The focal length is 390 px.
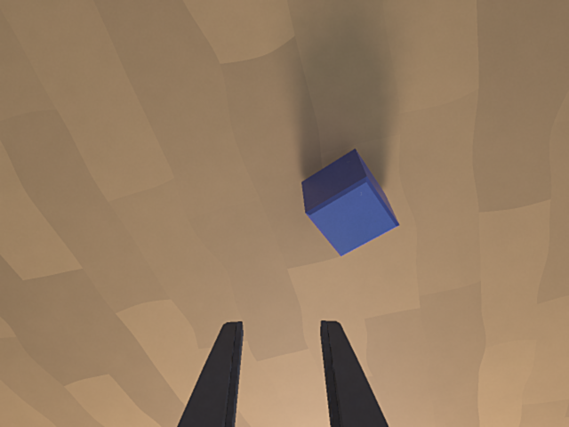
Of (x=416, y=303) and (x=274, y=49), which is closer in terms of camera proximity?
(x=274, y=49)

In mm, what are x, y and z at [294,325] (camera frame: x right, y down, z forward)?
(7, 75, 263)

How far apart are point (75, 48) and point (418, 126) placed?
0.513 feet

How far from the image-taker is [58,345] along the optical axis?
0.882 ft

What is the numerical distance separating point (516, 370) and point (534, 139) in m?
0.195

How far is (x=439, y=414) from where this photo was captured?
0.328 metres

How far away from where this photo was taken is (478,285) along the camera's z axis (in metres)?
0.246

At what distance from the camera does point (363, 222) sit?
0.178 m

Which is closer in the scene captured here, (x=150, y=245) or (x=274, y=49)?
(x=274, y=49)

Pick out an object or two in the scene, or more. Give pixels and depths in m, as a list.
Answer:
- cube (348, 204): 0.173 m

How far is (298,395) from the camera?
30.8 centimetres

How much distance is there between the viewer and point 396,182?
204 mm

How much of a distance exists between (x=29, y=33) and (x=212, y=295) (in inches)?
6.43

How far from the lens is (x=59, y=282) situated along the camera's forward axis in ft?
0.777

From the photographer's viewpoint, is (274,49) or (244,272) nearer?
(274,49)

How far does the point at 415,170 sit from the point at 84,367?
0.264m

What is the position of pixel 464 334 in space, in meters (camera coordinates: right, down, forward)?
(0.125, 0.084, 0.272)

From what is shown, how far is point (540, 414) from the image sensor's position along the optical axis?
0.332 meters
